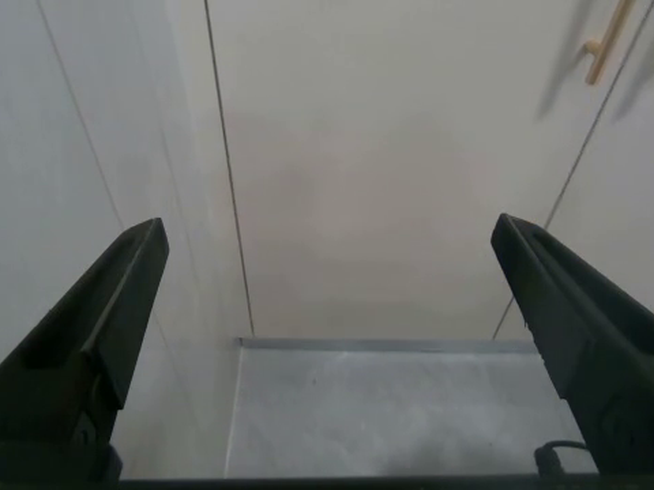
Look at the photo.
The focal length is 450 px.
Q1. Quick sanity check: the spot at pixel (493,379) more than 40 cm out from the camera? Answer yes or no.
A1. Yes

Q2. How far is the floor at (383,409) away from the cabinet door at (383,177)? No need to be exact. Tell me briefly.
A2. Somewhere around 43 cm.

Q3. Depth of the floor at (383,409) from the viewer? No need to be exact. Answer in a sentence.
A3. I'd say 75 cm.

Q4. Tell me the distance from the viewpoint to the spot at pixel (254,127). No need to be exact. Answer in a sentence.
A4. It's about 46 cm away.

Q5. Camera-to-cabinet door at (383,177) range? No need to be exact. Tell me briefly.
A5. About 49 cm from the camera.

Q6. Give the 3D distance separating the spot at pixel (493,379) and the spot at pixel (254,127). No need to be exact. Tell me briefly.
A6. roughly 61 cm

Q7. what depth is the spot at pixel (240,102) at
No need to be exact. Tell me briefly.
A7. Depth: 44 cm.

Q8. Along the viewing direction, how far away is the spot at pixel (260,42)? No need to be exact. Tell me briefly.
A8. Roughly 40 cm.

